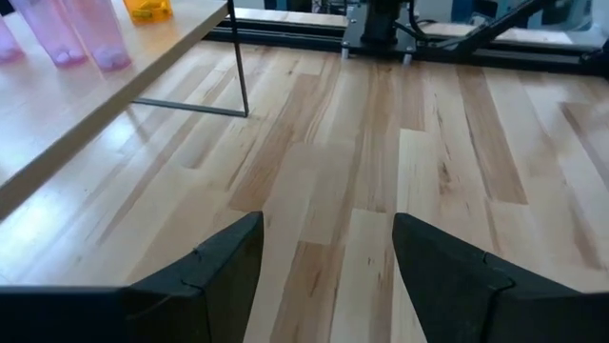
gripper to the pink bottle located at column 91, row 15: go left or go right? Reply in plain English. For alignment with the pink bottle located at column 91, row 15, the direction of travel is left.
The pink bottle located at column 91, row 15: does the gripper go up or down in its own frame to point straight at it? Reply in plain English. In the gripper's frame, the vertical direction toward the pink bottle located at column 91, row 15 is up.
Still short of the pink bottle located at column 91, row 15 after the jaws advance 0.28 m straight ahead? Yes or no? No
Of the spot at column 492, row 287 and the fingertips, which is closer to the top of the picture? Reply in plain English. The fingertips are closer to the top edge than the spot at column 492, row 287.
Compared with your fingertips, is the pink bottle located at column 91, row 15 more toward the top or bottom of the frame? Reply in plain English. The pink bottle located at column 91, row 15 is closer to the top edge than the fingertips.
